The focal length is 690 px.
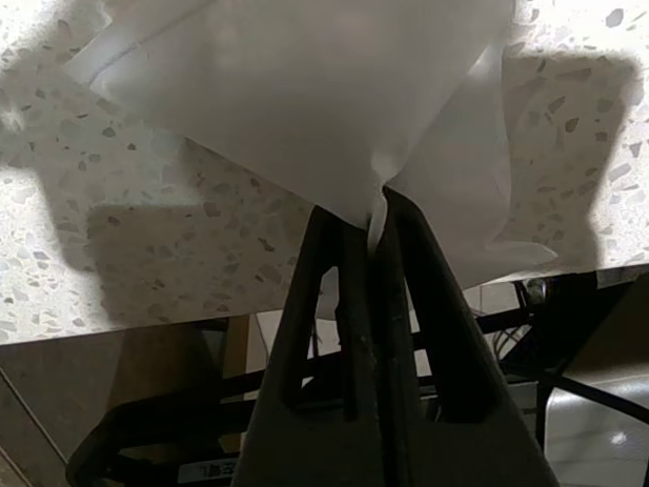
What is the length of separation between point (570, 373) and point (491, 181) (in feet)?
0.617

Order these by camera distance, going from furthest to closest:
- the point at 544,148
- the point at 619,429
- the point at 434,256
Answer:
the point at 619,429, the point at 544,148, the point at 434,256

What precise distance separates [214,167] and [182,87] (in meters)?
0.020

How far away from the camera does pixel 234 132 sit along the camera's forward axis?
0.126m

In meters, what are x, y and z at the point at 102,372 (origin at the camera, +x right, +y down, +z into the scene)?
(-0.297, 0.173, 0.904)

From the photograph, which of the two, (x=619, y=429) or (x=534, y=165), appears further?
(x=619, y=429)

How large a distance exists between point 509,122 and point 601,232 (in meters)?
0.038

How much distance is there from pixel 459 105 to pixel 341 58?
0.080ft

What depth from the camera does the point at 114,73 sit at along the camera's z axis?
0.393 ft

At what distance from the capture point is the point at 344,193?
5.12 inches

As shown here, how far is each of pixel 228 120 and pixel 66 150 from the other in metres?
0.034

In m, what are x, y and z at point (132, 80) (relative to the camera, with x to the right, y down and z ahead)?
(-0.034, -0.029, 0.120)

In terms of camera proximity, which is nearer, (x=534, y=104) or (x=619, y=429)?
(x=534, y=104)

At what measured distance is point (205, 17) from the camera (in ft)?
0.369

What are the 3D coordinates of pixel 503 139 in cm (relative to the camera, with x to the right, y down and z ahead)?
(3.4, -2.0, 13.2)

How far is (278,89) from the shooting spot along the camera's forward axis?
0.395ft

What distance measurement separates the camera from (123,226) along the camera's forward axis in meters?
0.145

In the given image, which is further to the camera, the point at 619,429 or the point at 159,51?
the point at 619,429

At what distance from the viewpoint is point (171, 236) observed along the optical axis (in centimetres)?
14.7

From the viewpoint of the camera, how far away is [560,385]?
0.276 meters

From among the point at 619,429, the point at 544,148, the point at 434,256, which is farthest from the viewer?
the point at 619,429

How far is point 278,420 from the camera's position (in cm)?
8.9
